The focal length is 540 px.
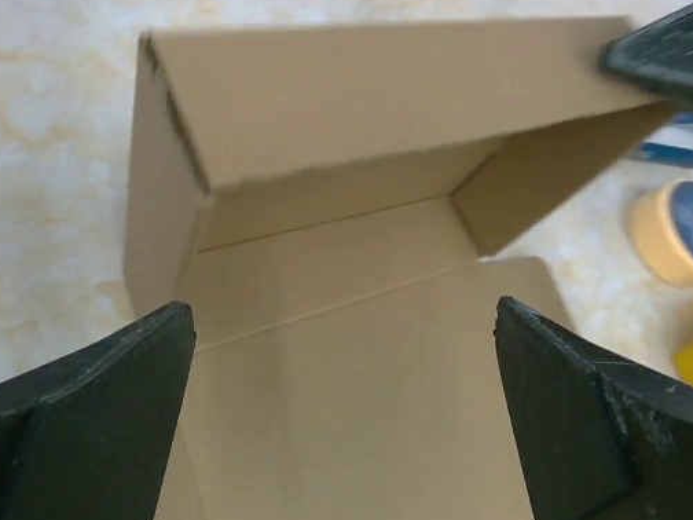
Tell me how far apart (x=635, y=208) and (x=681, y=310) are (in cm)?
10.5

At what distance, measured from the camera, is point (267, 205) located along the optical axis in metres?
0.314

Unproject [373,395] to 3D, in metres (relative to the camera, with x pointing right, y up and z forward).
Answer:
(0.017, -0.088, 0.352)

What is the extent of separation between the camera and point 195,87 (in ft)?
0.530

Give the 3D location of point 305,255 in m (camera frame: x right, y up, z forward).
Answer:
(-0.028, 0.003, 0.364)

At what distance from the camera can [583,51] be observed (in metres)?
0.248

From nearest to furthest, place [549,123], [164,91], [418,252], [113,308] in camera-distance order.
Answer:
[164,91], [549,123], [113,308], [418,252]

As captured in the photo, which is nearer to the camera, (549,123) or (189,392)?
(549,123)

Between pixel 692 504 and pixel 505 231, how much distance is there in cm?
34.9

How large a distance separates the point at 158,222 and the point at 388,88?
0.101 meters

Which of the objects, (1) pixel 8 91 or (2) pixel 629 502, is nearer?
(2) pixel 629 502

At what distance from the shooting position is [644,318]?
48.8 centimetres

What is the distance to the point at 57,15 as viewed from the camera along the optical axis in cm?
34.3

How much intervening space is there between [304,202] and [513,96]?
15.2 cm

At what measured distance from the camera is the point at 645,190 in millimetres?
552

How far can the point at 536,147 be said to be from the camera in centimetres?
35.4

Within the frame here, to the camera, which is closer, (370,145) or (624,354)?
(370,145)

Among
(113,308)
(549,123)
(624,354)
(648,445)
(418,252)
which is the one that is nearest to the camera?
(648,445)

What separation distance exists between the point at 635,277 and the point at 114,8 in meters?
0.490

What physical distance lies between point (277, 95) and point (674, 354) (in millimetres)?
471

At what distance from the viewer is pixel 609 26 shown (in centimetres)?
26.6

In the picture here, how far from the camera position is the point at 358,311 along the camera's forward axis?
36.7 cm

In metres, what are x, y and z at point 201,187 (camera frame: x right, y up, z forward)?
(-0.042, 0.021, 0.153)
